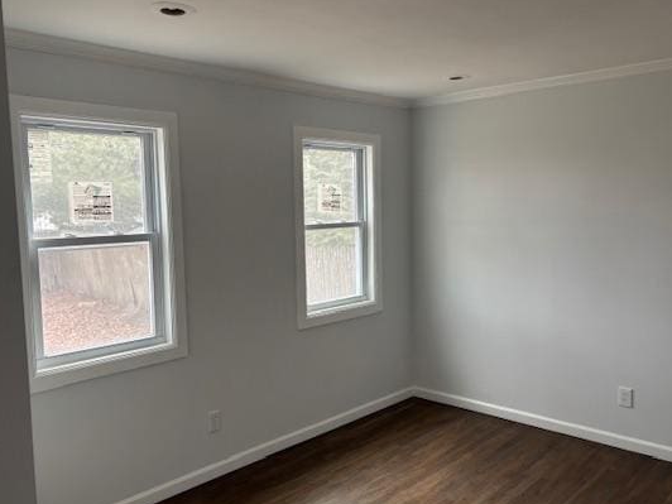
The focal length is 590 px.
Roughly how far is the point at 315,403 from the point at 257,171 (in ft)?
5.60

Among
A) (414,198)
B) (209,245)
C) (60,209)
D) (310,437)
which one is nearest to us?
(60,209)

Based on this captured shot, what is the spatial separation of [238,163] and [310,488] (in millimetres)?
1991

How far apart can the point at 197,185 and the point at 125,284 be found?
690 millimetres

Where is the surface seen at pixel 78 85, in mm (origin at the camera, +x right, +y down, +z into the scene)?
(-1266, -822, 2943)

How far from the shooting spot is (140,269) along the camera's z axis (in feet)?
10.9

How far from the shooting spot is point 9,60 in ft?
8.98

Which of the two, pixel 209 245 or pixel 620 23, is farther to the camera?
pixel 209 245

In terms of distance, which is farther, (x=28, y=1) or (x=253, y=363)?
(x=253, y=363)

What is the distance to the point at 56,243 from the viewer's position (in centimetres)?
295

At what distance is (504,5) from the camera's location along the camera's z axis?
2.38 m

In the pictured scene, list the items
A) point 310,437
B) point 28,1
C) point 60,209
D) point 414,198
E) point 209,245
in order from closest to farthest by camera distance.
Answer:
point 28,1
point 60,209
point 209,245
point 310,437
point 414,198

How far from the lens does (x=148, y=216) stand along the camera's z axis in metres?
3.32

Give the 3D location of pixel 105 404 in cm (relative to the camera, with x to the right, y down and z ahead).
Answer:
(-120, 80, 310)

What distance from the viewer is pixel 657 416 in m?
3.67

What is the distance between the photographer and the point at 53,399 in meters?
2.90

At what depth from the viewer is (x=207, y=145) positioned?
3.47 metres

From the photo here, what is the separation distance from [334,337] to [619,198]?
85.6 inches

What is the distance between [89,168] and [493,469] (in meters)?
2.93

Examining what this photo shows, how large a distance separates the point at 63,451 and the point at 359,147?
2.85m

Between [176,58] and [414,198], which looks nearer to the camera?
[176,58]

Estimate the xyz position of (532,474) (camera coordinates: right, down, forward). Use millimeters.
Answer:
(1195, 1352, 3512)

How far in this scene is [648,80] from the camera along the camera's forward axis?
11.7 ft
